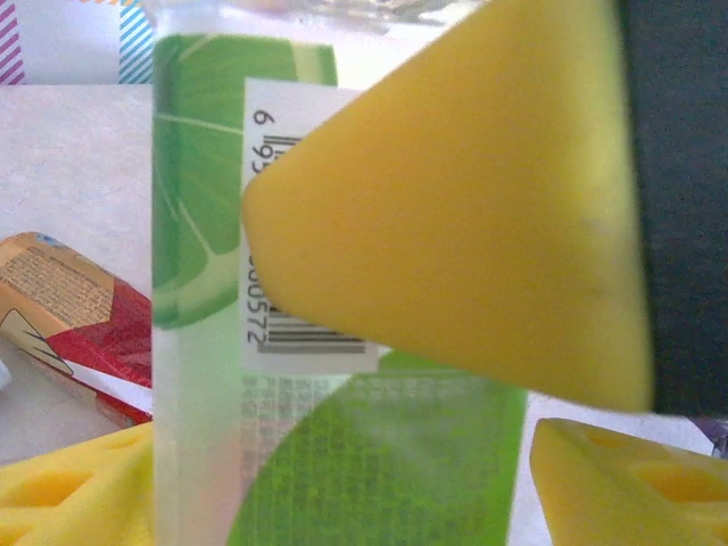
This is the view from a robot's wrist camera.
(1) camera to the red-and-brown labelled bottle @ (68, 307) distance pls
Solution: The depth is 25 cm.
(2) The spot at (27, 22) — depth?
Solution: It's 40 cm away.
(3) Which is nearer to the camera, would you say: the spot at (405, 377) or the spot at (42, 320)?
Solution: the spot at (405, 377)
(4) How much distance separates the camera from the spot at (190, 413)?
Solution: The spot at (190, 413) sits about 6 cm away.
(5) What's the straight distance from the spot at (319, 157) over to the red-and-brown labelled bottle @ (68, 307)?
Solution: I'd say 26 cm.
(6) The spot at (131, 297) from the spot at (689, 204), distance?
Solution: Just about 28 cm.
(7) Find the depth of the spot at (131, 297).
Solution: Roughly 27 cm from the viewpoint.
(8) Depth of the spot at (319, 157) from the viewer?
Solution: Its depth is about 4 cm.
